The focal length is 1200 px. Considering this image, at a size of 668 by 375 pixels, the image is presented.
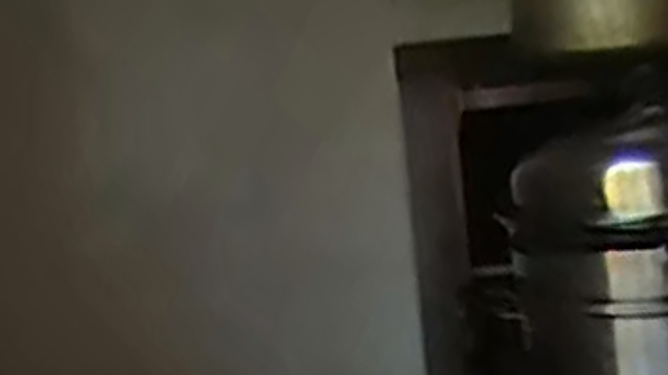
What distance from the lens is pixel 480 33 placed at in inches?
48.24

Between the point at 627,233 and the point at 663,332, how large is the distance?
82 millimetres

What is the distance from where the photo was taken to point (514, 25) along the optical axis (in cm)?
116.1

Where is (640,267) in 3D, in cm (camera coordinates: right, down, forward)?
(21.1, 5.5, 82.8)

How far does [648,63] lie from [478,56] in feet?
0.890

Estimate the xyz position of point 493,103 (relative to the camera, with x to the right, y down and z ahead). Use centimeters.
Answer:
(14.0, -7.3, 105.1)

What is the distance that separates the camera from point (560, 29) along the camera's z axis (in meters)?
1.062

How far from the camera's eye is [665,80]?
3.338ft

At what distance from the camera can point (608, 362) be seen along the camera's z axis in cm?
87.8

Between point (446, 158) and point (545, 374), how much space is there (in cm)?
24.8

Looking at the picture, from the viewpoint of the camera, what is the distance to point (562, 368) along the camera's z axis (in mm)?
910

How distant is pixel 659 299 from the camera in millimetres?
857

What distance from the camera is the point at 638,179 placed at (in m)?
0.880

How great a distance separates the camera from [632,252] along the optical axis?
812 millimetres

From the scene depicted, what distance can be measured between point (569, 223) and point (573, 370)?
0.121 m

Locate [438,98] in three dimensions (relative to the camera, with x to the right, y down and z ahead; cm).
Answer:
(9.8, -8.4, 112.8)
